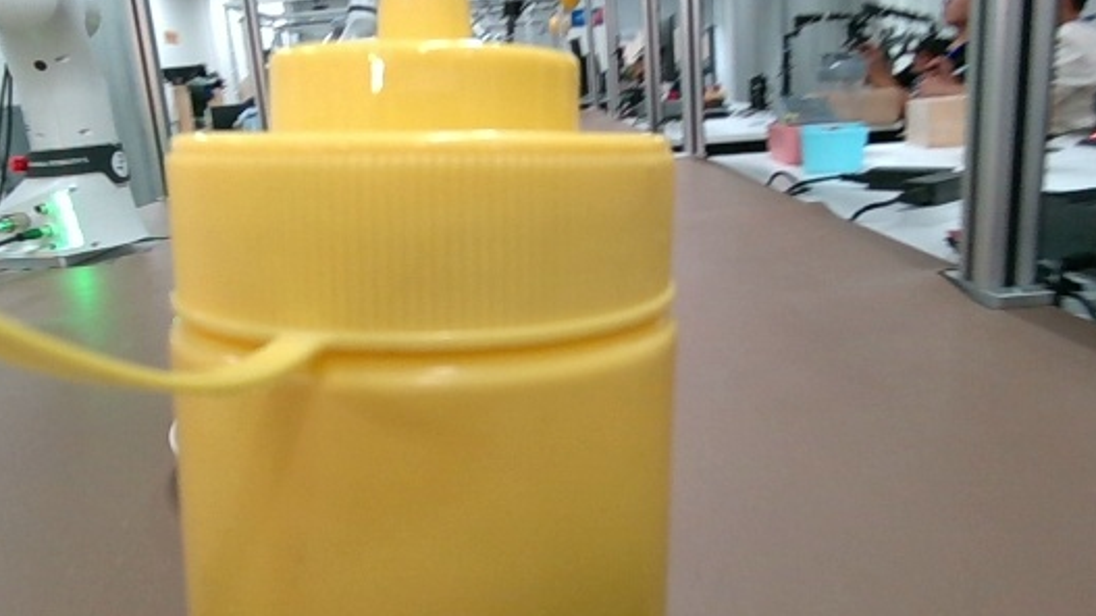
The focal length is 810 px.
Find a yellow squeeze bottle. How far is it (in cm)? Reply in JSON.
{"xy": [425, 519], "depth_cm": 7.5}
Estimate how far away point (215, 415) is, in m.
0.080
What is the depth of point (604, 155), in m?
0.076
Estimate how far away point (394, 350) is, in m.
0.073
